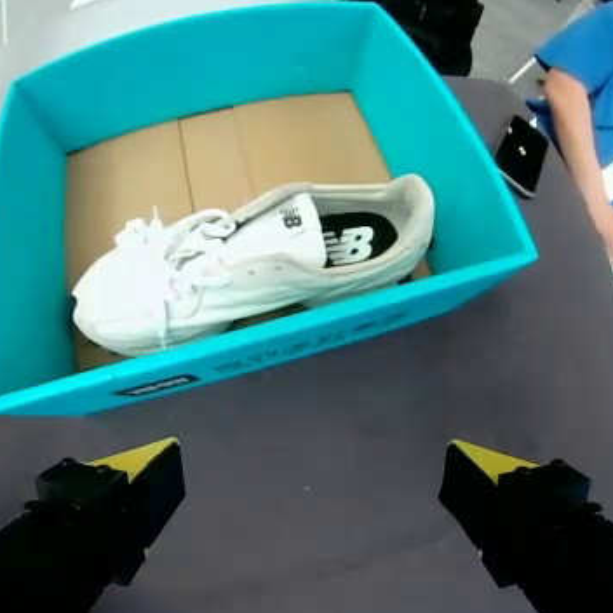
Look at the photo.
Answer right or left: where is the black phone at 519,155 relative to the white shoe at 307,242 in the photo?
Right
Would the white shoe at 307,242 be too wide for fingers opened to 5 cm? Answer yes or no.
Yes
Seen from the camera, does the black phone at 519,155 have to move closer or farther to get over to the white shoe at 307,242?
Closer
